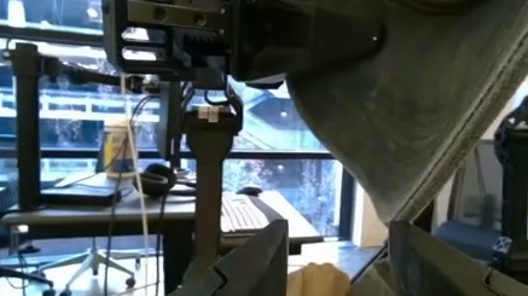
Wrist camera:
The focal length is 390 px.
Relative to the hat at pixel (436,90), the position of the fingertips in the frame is lower.
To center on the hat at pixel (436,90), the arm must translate right.
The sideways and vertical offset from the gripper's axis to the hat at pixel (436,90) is 4.0 centimeters right and 3.2 centimeters up.
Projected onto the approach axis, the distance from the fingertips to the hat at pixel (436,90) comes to 5.5 centimeters.
